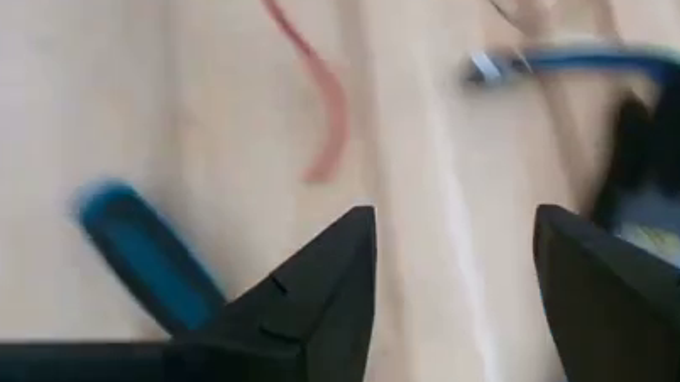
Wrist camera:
The distance between the lens and the point at (391, 349) is thirty centimetres.
distance from the screwdriver handle @ (151, 257) to the point at (662, 220) is roughly twenty-seven centimetres
Along the camera's viewing axis, the screwdriver handle @ (151, 257) is twenty-seven centimetres out.
The point at (173, 310) sits twenty-seven centimetres from the camera.
The point at (499, 210) lies at roughly thirty-one centimetres from the camera.
The estimated depth of the point at (662, 220) from the camera is twenty-nine centimetres.
Between the point at (454, 4) and the point at (660, 349), the one that lies farther from the camera is the point at (454, 4).
